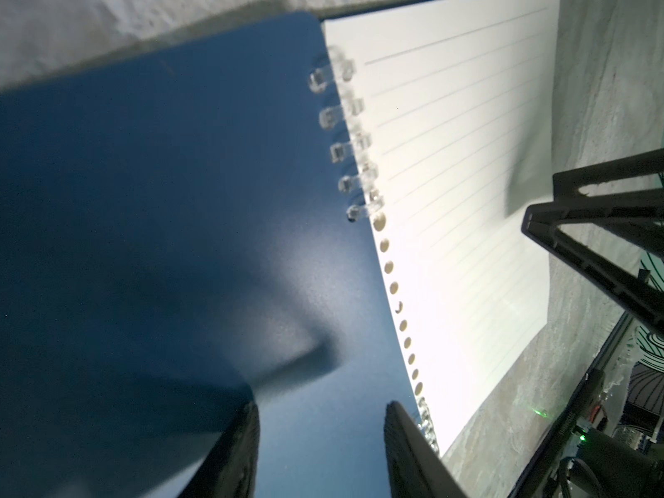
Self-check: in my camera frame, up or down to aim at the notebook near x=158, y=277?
Up.
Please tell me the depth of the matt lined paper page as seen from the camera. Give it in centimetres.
11.5 centimeters.
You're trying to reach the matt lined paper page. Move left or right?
Right.
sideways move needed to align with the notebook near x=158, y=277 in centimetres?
Left 4.4 centimeters.
